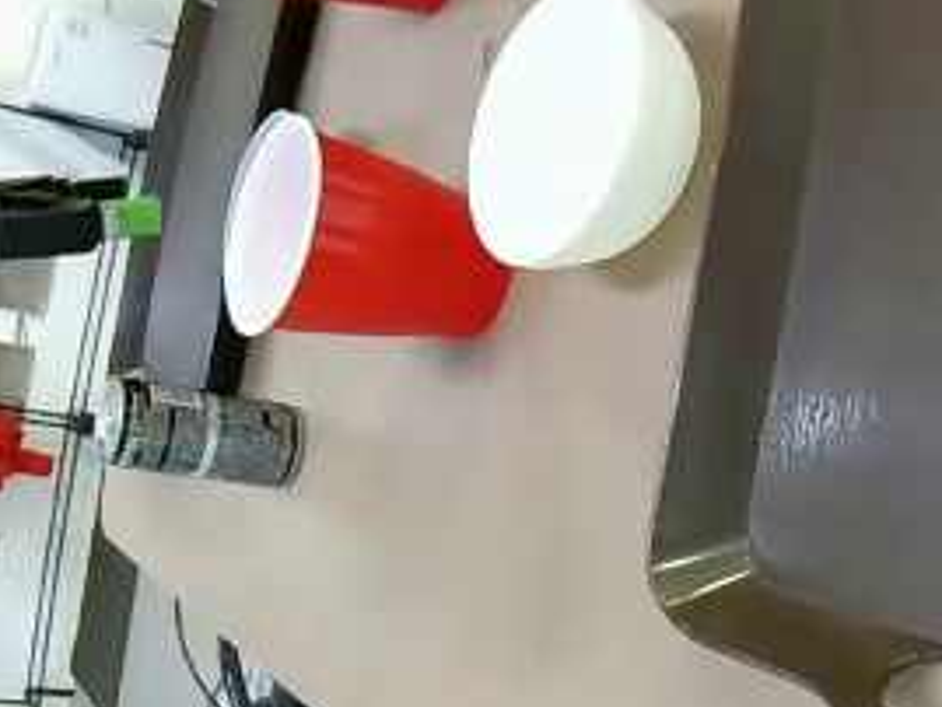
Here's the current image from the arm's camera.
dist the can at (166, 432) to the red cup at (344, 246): 23.7 cm.
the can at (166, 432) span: 12.0 cm.
